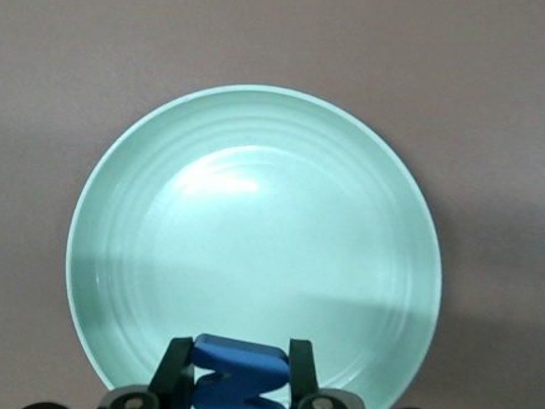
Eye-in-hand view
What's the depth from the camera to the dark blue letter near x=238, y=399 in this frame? ~6.0 in
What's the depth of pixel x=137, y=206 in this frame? ~10.8 in
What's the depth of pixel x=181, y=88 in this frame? ~10.9 in
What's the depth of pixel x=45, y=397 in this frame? ~11.7 in
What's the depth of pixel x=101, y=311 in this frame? ~10.8 in
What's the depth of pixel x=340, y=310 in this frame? ~10.6 in
